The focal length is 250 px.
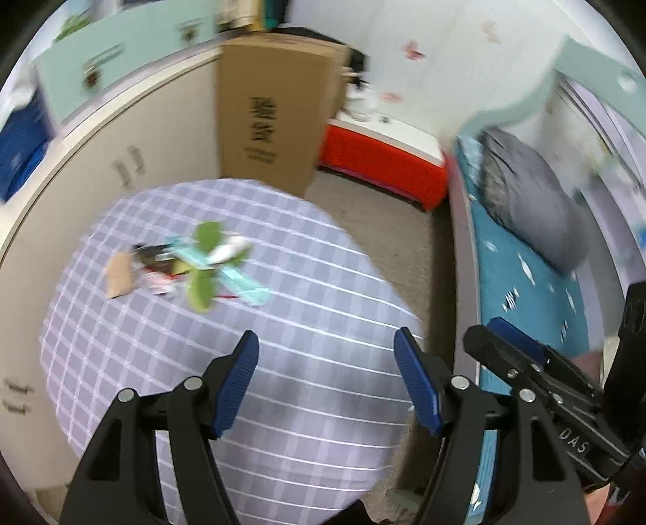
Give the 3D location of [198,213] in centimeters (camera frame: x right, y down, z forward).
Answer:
(-20.3, -9.1, 35.3)

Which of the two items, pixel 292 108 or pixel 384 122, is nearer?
pixel 292 108

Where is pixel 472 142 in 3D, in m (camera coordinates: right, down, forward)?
(0.908, -0.788, 1.190)

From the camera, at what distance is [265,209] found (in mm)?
382

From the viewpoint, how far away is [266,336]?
0.293 m

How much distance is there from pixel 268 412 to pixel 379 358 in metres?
0.157

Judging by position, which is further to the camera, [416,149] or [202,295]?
[416,149]

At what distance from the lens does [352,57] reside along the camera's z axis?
2.997 ft

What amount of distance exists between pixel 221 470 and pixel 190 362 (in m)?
0.141

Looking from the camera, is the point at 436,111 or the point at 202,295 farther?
the point at 436,111

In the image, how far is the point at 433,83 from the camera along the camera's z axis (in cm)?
105.3

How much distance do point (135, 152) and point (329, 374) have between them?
0.796 metres

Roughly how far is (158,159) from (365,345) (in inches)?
33.99

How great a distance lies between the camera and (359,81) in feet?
3.532

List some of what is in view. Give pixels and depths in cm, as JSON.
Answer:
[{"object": "teal cover", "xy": [525, 283], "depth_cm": 87.2}, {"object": "lilac checked cloth", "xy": [306, 404], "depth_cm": 26.4}, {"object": "grey pillow", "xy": [533, 202], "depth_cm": 84.1}, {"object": "tall cardboard box", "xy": [274, 109], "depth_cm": 80.3}]

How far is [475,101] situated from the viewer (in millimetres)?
1045

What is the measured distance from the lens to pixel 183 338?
26.6 centimetres

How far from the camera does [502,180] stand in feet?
2.973
